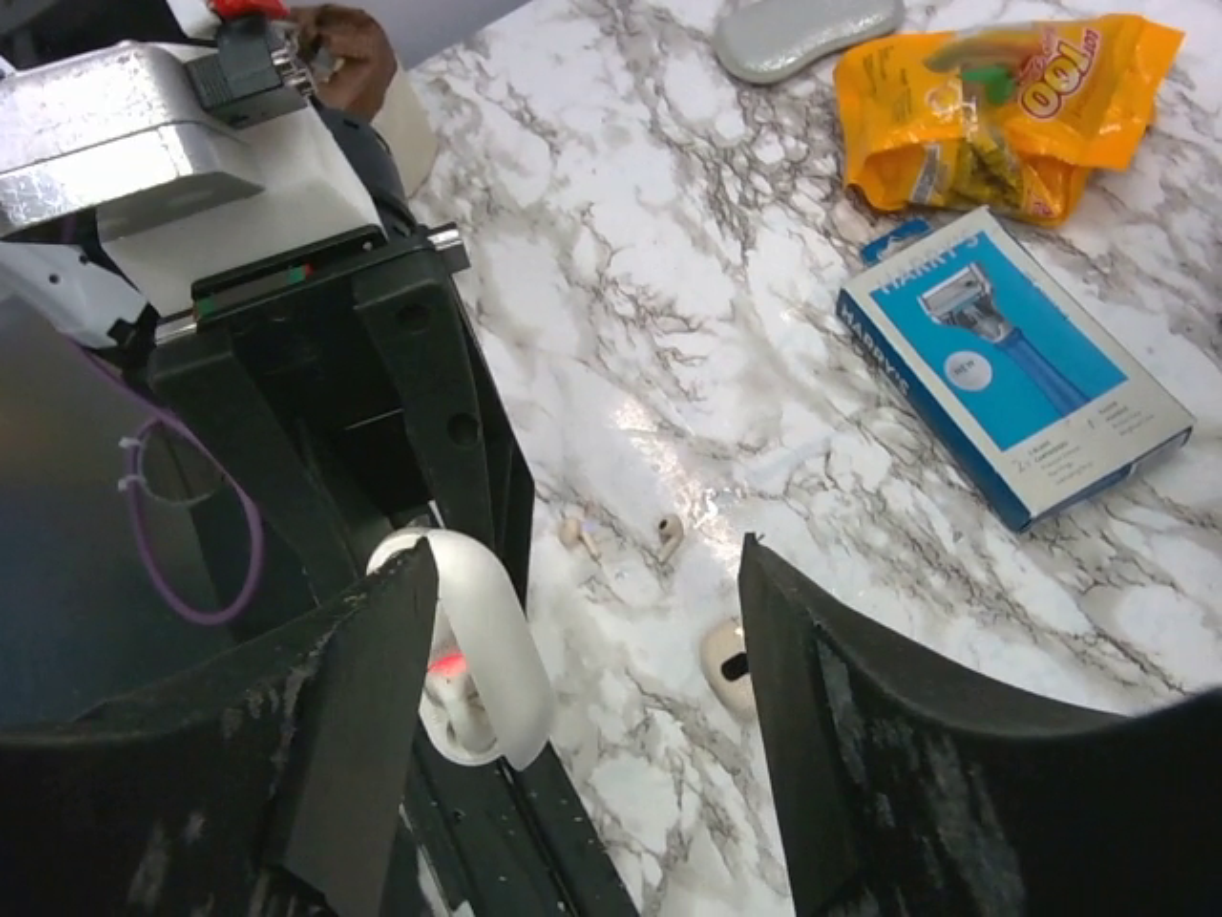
How wide is the flat blue-and-white razor box, so I know how far to open the claw?
Options: 0.5 inches | 4.7 inches | 2.2 inches | 1.1 inches
Answer:
4.7 inches
If you measured the flat blue-and-white razor box with a tape, what would you get along its longest side?
Options: 1.2 inches | 7.6 inches | 4.1 inches | 2.3 inches
Answer:
7.6 inches
Given the crinkled orange snack bag and the smooth grey mouse, return the one farther from the camera.
Options: the crinkled orange snack bag | the smooth grey mouse
Answer:
the smooth grey mouse
I need to know which is nearer the camera, the flat blue-and-white razor box or the glossy white marble table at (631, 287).
Options: the glossy white marble table | the flat blue-and-white razor box
Answer:
the flat blue-and-white razor box
